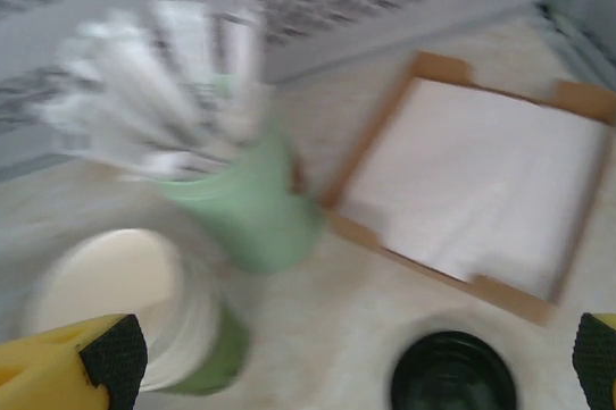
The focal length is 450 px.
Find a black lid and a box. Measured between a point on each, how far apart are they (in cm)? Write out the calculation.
Black lid: pixel (452, 385), depth ≈ 32.0 cm
Box: pixel (591, 101), depth ≈ 41.6 cm
Difference in the image plane ≈ 26.6 cm
Depth difference = 41.6 - 32.0 = 9.6 cm
Total distance = √(difference in the image plane² + depth difference²) = √(26.6² + 9.6²) = 28.3 cm
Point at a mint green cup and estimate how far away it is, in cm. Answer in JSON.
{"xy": [265, 225], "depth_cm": 36.1}
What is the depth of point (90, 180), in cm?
53.4
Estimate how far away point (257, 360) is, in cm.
37.6
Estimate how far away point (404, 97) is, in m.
0.485
